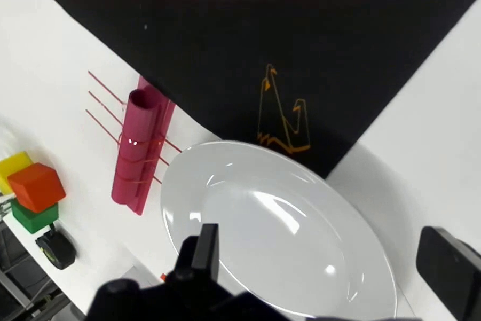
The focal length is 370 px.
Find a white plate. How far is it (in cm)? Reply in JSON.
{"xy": [304, 255], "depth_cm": 33.1}
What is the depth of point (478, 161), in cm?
21.1
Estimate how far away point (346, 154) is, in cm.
25.5
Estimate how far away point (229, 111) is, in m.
0.292
